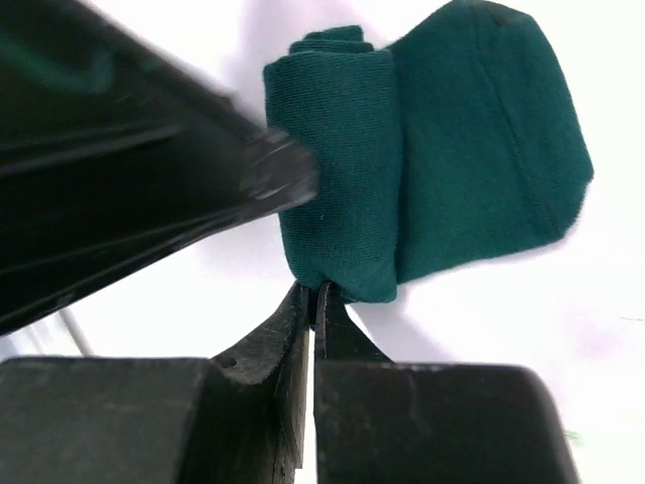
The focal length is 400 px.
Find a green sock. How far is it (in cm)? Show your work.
Position in the image: (498, 171)
Endpoints: (399, 41), (452, 266)
Size in pixels = √((452 - 399)² + (266 - 41)²) = 231 px
Real size ≈ 8.0 cm
Distance = focal length × real size / size in pixels = 400 × 8.0 / 231 = 13.9 cm
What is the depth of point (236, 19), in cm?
16.8
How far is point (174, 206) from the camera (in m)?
0.080
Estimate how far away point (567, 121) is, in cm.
11.8
